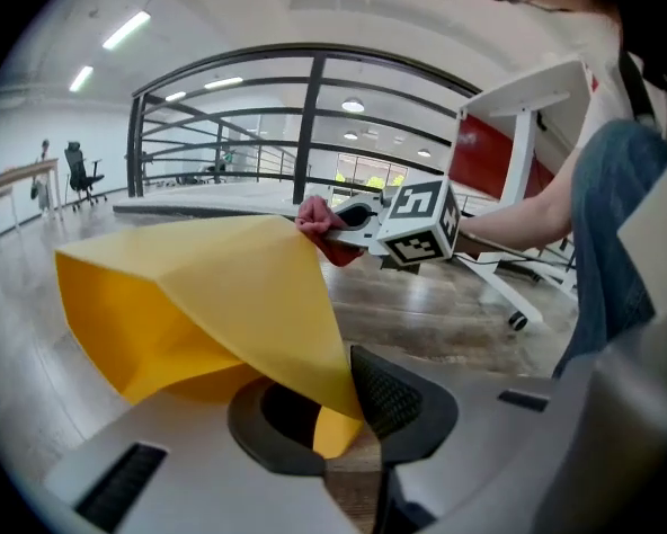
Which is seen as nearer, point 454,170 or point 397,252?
point 397,252

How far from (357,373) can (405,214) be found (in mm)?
149

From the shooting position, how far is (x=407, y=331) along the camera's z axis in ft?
1.059

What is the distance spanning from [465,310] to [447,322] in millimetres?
116

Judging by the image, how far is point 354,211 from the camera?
0.844 ft

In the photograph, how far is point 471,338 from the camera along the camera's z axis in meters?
0.313

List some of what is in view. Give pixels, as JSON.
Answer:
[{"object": "wall", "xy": [108, 128]}]

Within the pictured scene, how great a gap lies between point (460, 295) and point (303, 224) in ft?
1.787

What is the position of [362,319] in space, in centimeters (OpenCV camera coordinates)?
(5.9, 10.9, 34.1)

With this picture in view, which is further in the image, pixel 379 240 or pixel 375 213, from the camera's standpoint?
pixel 375 213

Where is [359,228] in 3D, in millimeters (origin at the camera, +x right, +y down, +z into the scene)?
(37, -55, 233)

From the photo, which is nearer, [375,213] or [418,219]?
[418,219]

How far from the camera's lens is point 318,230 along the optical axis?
9.18 inches

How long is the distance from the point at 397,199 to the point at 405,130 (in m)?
0.836

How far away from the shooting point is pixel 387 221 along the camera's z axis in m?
0.177

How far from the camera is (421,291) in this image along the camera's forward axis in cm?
47.2

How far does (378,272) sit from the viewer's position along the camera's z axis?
53.9cm

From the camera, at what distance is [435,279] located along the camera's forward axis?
0.552 metres
